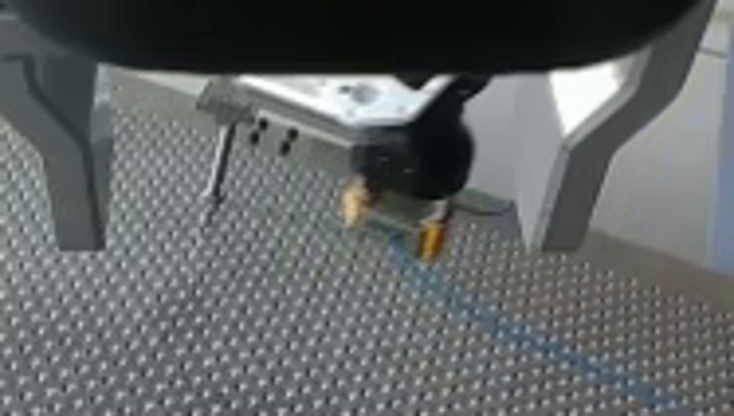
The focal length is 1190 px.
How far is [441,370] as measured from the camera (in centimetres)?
87.3

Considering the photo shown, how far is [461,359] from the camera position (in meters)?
0.891

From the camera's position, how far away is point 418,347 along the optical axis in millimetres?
888

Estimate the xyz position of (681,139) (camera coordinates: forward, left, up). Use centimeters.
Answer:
(153.7, -38.6, 8.6)

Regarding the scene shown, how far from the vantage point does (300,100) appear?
62.5 cm

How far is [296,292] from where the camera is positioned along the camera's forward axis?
903mm

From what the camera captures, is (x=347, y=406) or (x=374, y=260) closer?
(x=347, y=406)

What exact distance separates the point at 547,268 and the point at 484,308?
0.321 ft

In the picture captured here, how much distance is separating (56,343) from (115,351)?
1.57 inches

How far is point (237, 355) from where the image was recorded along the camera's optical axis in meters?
0.823

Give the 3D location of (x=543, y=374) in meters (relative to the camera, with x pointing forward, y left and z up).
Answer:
(0.903, -0.128, -0.122)

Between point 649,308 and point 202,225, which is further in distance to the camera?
point 649,308

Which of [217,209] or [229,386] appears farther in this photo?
[217,209]

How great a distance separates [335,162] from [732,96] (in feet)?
1.681

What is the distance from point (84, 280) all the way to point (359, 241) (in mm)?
243

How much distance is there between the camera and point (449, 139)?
0.705m

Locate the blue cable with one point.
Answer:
[563, 351]

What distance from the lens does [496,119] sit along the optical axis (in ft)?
5.151
